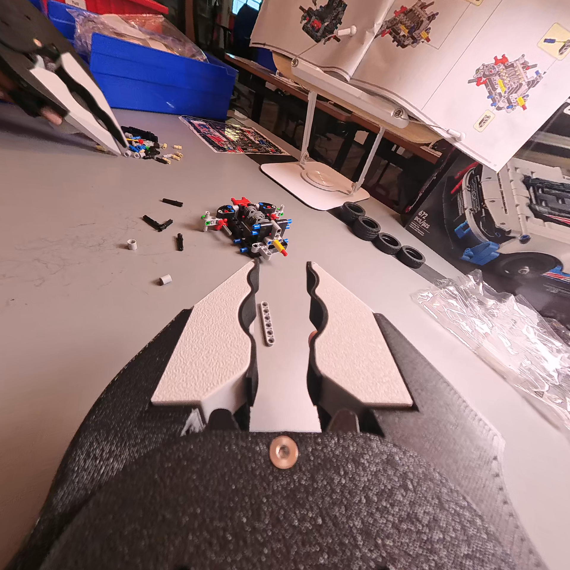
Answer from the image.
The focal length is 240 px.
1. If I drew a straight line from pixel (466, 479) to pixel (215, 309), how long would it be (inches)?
It comes to 3.3 in.
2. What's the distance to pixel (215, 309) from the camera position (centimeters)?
About 9.4 cm.
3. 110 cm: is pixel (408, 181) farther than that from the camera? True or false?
True.
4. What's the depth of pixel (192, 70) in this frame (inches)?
The camera is 19.0 in from pixel (192, 70).
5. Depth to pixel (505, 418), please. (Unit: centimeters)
23.2 cm, roughly.
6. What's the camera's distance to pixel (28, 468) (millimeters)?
Somewhere near 120 mm.
